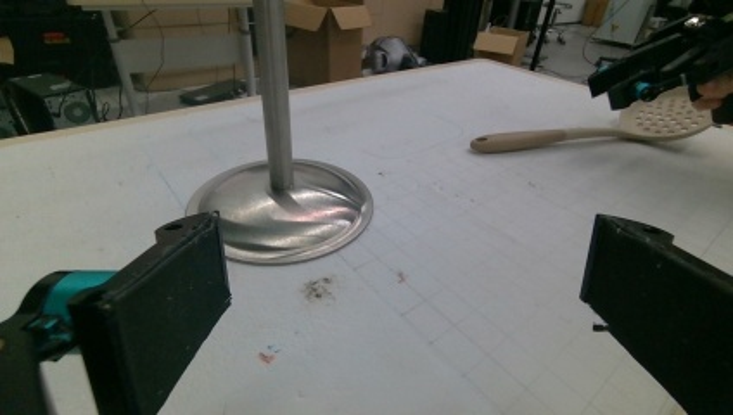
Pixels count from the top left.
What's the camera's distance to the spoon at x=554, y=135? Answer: About 43.2 centimeters.
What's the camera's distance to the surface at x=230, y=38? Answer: About 185.7 centimeters.
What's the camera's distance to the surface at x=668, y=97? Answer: About 47.3 centimeters.
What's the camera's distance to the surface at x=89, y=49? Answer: About 213.0 centimeters.
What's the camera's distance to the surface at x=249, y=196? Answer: About 31.3 centimeters.
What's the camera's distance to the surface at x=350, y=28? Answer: About 213.6 centimeters.
